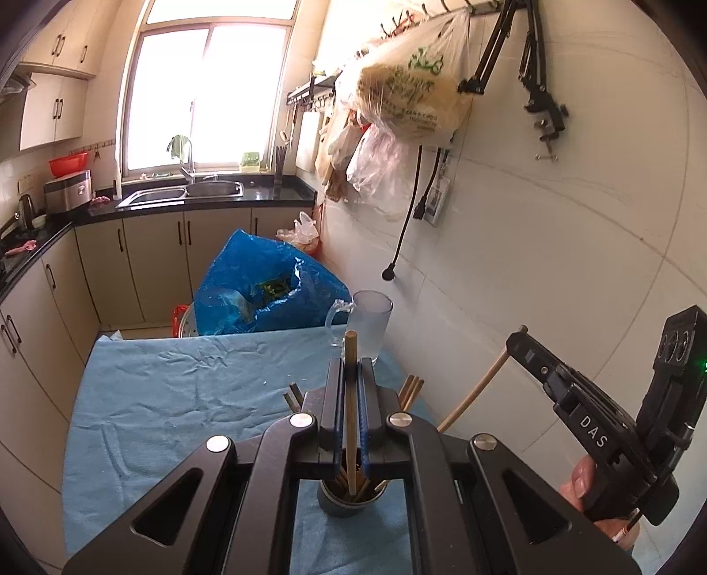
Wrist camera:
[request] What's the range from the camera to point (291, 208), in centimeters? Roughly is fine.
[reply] About 138 centimeters.
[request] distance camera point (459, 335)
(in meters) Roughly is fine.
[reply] About 0.56 meters.
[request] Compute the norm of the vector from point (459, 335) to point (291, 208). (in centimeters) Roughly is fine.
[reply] About 113 centimeters.
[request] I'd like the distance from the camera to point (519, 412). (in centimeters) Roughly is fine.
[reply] About 41 centimeters.
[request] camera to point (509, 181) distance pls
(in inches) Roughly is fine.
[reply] About 16 inches.
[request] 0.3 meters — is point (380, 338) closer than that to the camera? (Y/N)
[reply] N.
